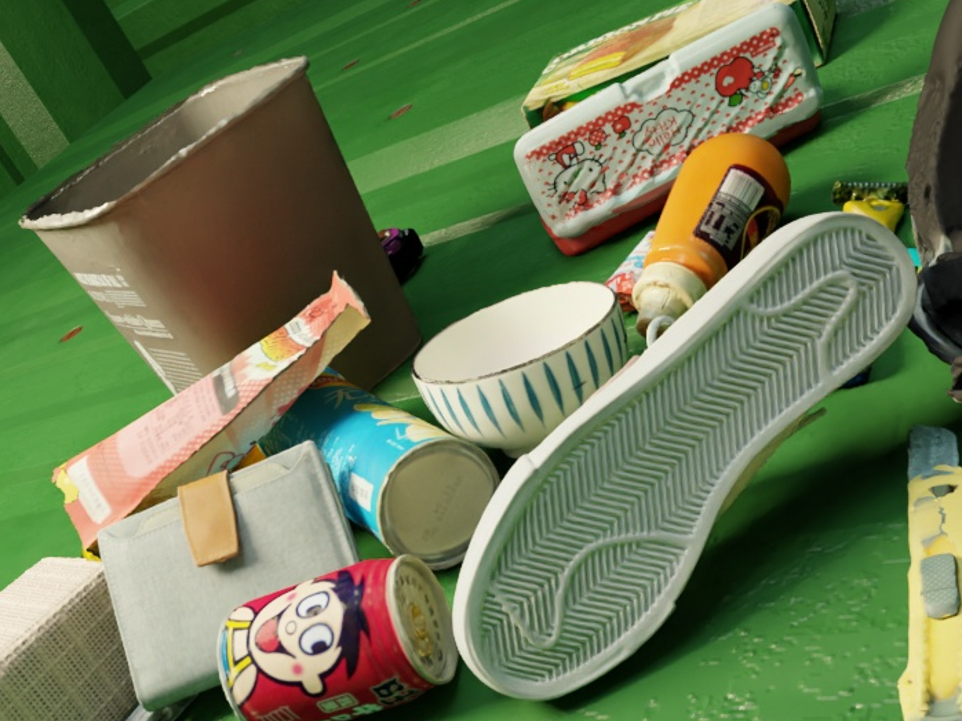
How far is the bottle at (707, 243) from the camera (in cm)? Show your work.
Opposite edges: (631, 295), (783, 156)
Actual span across the view ≈ 12.0 cm
Apparent span = √((783 − 631)² + (295 − 156)²) = 206 px
Focal length ≈ 1260 px
Depth = focal length × actual span / apparent span = 1260 × 12.0 / 206 = 73.4 cm
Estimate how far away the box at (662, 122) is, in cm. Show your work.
Opposite edges: (533, 202), (812, 51)
Actual span across the view ≈ 21.9 cm
Apparent span = √((812 − 533)² + (202 − 51)²) = 317 px
Depth = focal length × actual span / apparent span = 1260 × 21.9 / 317 = 87.0 cm
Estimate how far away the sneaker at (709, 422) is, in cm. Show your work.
Opposite edges: (863, 216), (482, 684)
Actual span across the view ≈ 25.7 cm
Apparent span = √((863 − 482)² + (684 − 216)²) = 603 px
Depth = focal length × actual span / apparent span = 1260 × 25.7 / 603 = 53.7 cm
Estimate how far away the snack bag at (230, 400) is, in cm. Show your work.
Opposite edges: (70, 520), (368, 314)
Actual span across the view ≈ 21.2 cm
Apparent span = √((368 − 70)² + (520 − 314)²) = 362 px
Depth = focal length × actual span / apparent span = 1260 × 21.2 / 362 = 73.8 cm
